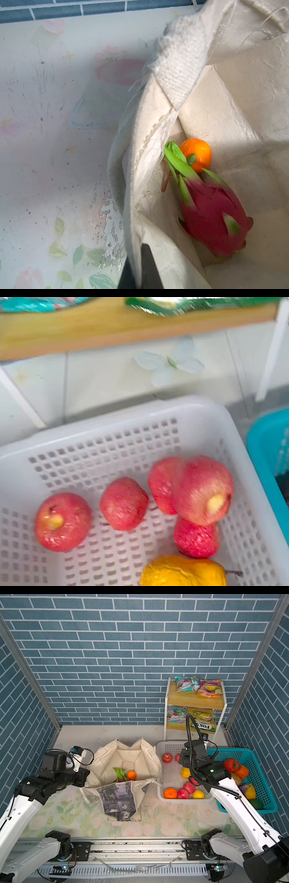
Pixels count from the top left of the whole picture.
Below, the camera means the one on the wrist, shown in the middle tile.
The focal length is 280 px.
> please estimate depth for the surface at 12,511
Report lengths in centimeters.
30.9 cm
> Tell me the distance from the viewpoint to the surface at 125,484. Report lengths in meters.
0.316 m
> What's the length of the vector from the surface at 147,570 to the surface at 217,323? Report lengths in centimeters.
23.1 cm
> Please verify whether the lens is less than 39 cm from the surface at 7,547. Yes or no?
yes
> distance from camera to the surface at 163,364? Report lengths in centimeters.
47.8 cm
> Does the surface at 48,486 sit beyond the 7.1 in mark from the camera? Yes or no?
yes
